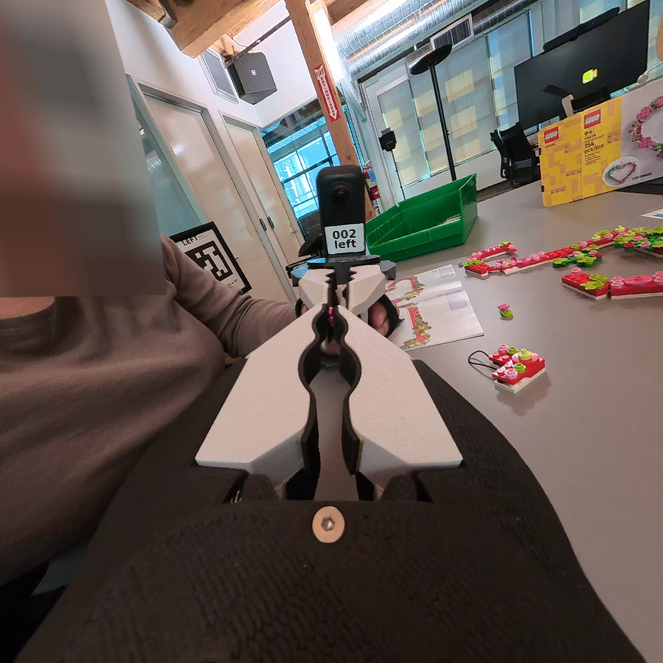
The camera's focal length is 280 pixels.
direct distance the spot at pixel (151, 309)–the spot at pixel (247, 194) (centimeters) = 346.6
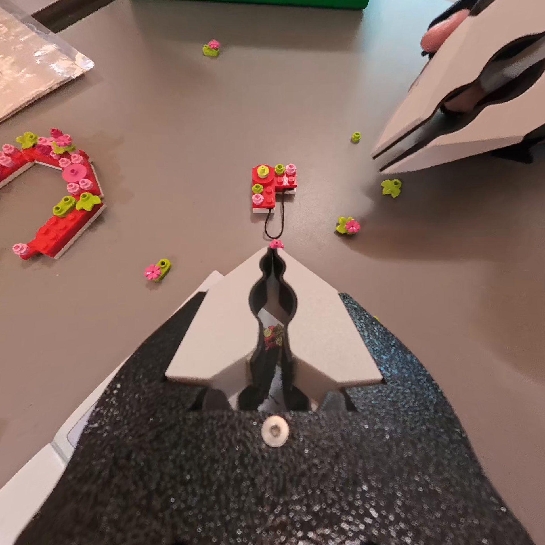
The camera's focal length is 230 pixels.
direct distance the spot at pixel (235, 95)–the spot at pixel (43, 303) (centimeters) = 22.0
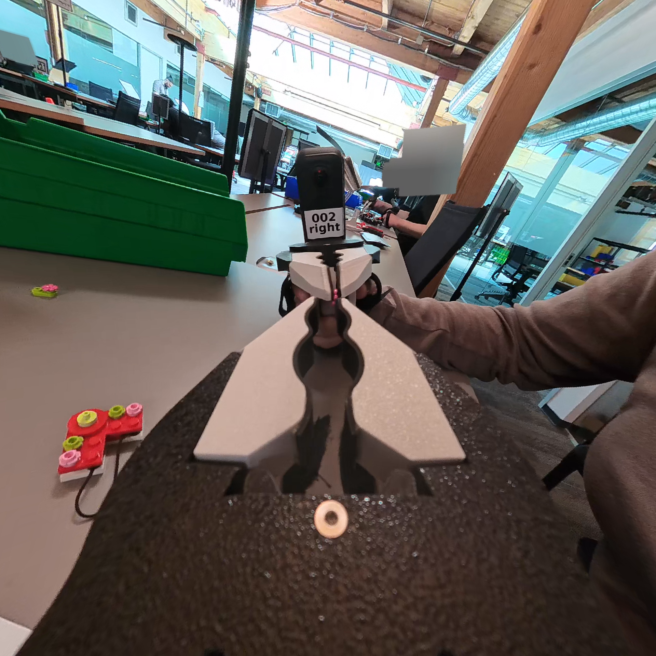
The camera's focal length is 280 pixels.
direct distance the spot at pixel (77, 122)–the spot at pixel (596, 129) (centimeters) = 542.0
